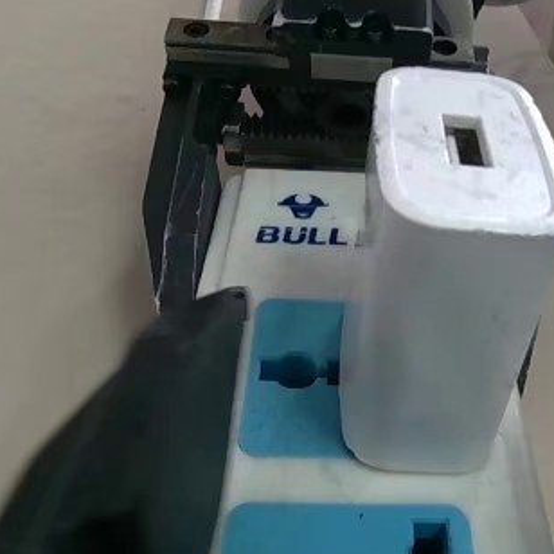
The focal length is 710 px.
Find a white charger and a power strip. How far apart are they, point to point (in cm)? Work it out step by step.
White charger: pixel (446, 294), depth ≈ 8.9 cm
Power strip: pixel (384, 547), depth ≈ 10.1 cm
Offset across the image ≈ 3.8 cm
Depth offset = 10.1 − 8.9 = 1.2 cm
Total distance = √(offset across the image² + depth offset²) = √(3.8² + 1.2²) = 4.0 cm
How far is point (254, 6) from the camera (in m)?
0.191
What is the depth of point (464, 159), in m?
0.102
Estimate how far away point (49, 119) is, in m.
0.243
